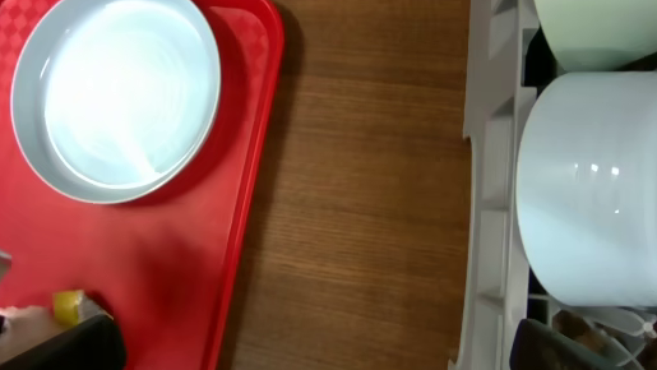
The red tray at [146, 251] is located 26.9 cm from the end effector's fingertips.
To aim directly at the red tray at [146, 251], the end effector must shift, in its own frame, down.
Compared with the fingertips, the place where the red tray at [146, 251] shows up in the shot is higher.
